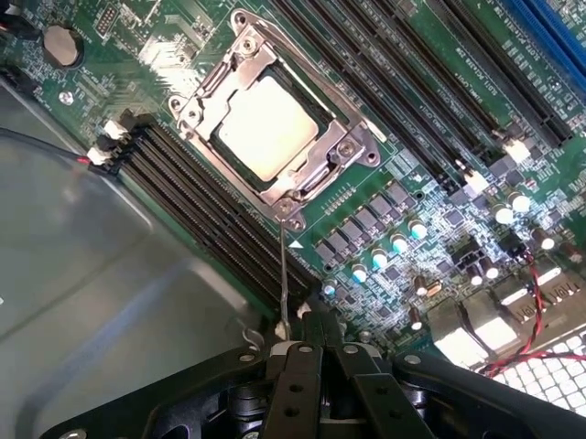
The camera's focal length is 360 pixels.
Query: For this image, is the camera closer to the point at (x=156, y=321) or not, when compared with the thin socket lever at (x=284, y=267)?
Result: yes
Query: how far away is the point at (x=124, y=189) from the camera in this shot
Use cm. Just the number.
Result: 22.4
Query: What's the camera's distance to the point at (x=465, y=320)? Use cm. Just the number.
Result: 19.2
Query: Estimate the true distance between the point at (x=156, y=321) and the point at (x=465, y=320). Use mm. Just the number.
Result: 163
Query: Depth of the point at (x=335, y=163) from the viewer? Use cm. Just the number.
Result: 19.3
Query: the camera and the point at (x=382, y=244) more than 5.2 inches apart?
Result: yes
